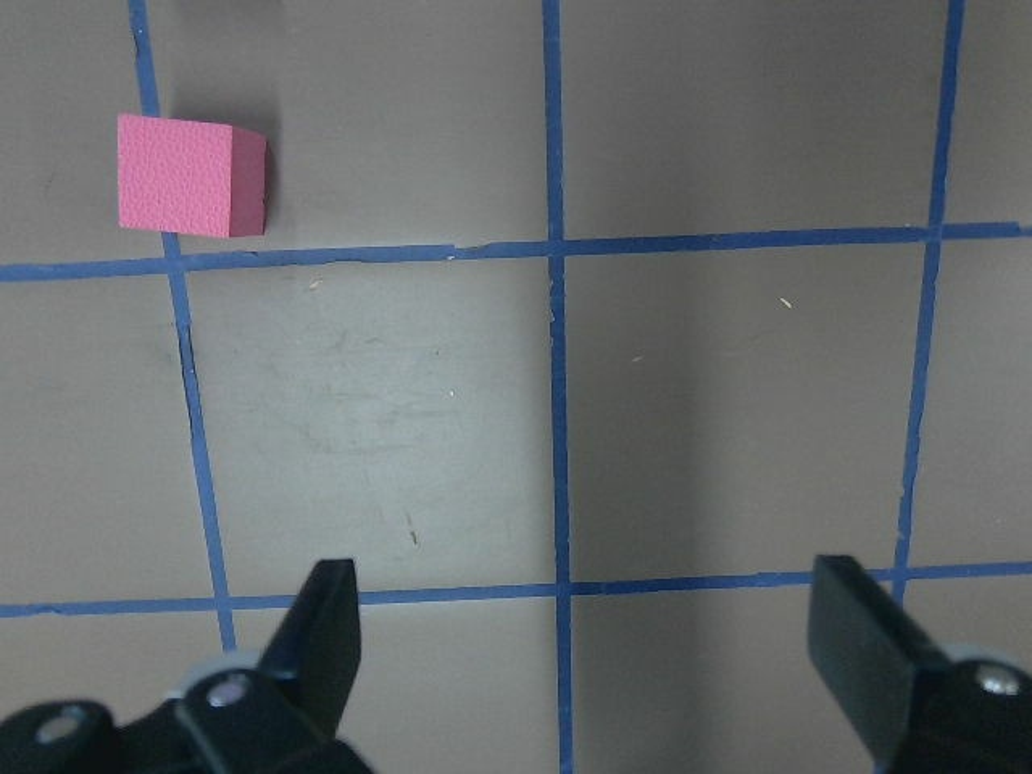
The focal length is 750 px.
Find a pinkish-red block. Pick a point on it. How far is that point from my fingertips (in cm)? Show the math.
Where the fingertips would meet: pixel (583, 567), depth ≈ 15.9 cm
Pinkish-red block: pixel (191, 176), depth ≈ 40.5 cm
Forward = object depth - fingertip depth = 40.5 - 15.9 = 24.6 cm
Right of the fingertips ≈ -19.3 cm
Down from the fingertips ≈ -15.1 cm
Total distance = √(forward² + right² + down²) = √(24.6² + (-19.3)² + (-15.1)²) = 34.7 cm
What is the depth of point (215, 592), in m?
0.534
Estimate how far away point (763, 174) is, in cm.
47.1
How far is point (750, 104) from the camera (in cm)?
46.0
